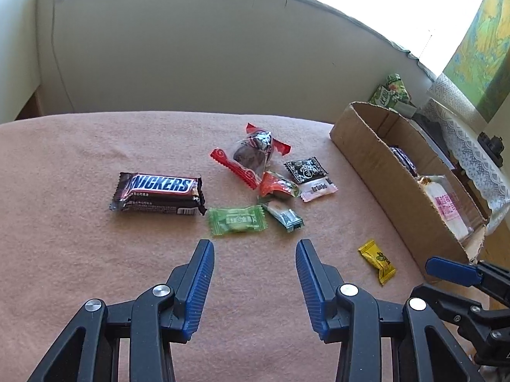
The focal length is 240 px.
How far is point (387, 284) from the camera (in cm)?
19.5
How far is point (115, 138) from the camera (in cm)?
21.2
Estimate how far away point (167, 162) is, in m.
0.216
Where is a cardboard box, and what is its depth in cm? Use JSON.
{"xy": [365, 129], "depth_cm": 26.1}
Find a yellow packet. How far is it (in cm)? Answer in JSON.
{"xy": [369, 251], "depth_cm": 21.6}
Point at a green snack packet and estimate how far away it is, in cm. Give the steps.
Location: (224, 221)
Edges: (209, 222), (264, 218)
Span in pixels = sqrt((264 - 209)**2 + (222 - 218)**2) = 55 px
Real span ~ 4.8 cm
Depth = focal length * real span / span in pixels = 240 * 4.8 / 55 = 20.9 cm
